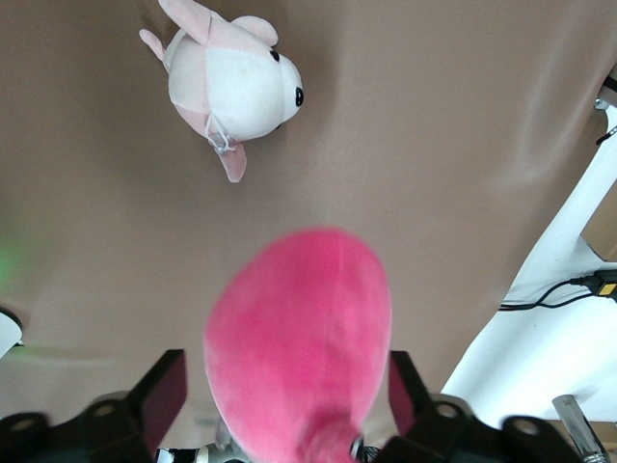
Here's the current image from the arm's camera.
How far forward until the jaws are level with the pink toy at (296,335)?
2 centimeters
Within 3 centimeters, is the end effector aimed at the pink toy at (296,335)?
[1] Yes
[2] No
1
